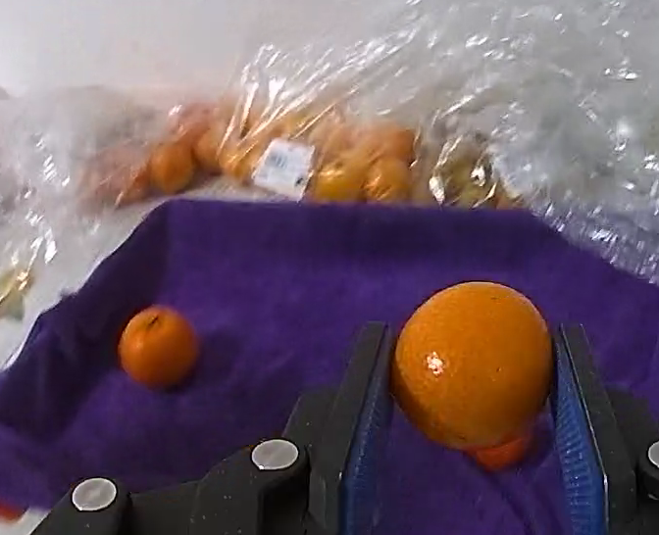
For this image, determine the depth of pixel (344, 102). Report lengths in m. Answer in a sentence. Pixel (344, 102) is at a depth of 0.433 m.
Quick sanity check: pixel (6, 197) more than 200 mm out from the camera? yes
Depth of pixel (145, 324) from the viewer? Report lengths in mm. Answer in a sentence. From the lens, pixel (145, 324) is about 305 mm away.
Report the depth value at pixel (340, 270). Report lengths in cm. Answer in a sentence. Relative to the camera, pixel (340, 270) sits at a depth of 35.7 cm.
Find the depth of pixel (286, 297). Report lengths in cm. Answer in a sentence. Looking through the camera, pixel (286, 297) is about 35.3 cm away.
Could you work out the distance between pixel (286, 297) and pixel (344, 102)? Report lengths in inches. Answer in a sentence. A straight line from pixel (286, 297) to pixel (344, 102) would be 6.4 in long.
